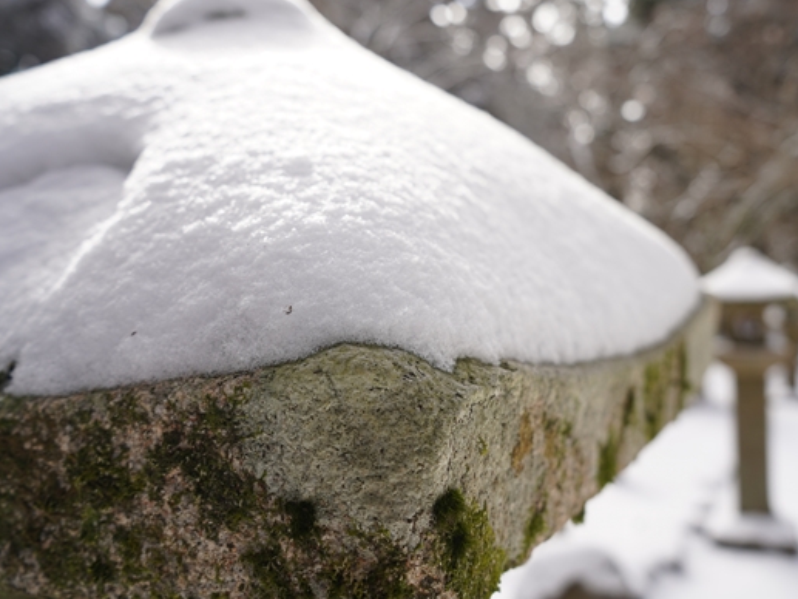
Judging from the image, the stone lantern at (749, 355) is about 5.8 ft long.
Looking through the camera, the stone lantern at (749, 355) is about 12.7 ft away.
